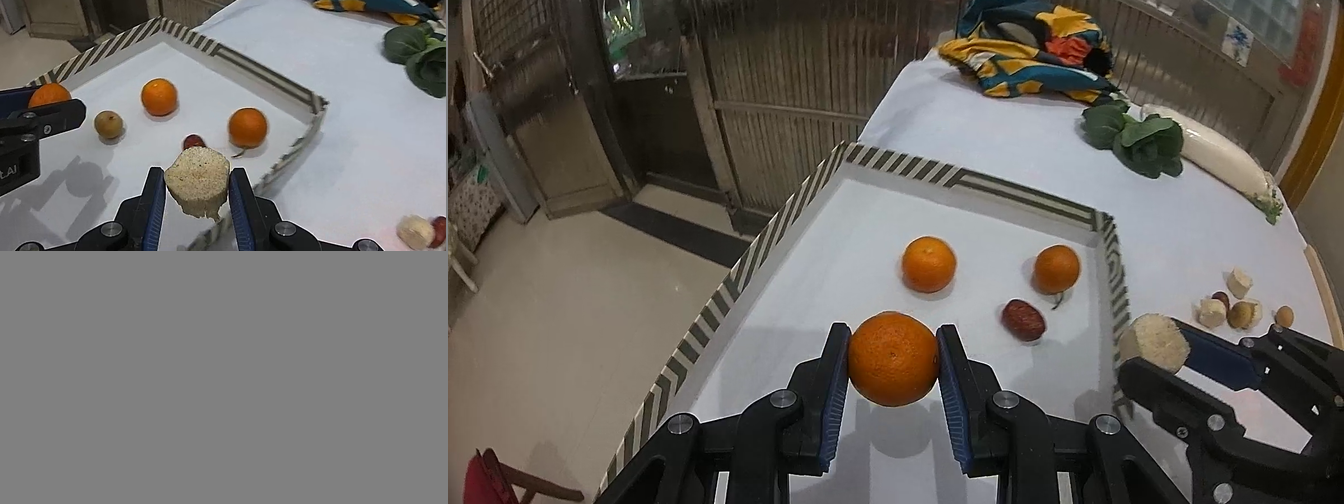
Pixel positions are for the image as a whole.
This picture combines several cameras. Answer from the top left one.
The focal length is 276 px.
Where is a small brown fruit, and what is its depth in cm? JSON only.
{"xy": [109, 124], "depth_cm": 22.6}
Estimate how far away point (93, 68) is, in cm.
29.6
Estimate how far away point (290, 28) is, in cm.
36.5
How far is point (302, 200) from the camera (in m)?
0.187
